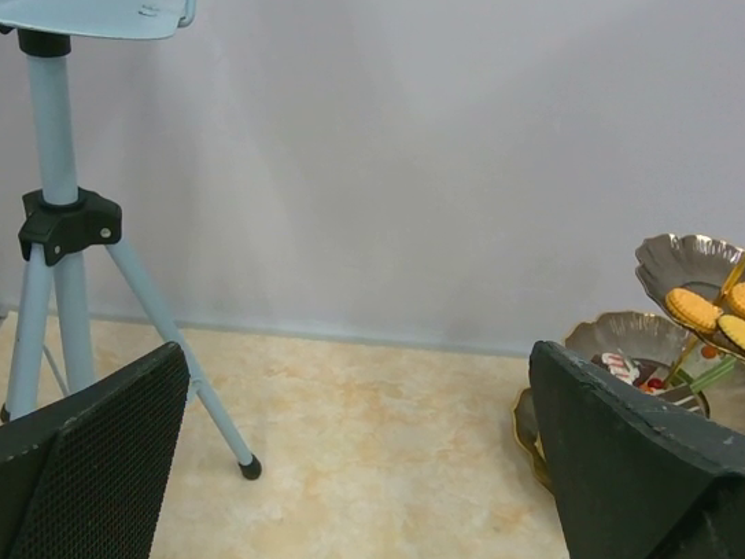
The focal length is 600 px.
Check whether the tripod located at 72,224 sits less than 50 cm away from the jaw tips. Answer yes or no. yes
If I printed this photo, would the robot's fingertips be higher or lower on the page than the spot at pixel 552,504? higher
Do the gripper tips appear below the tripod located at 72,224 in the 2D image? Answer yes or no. yes
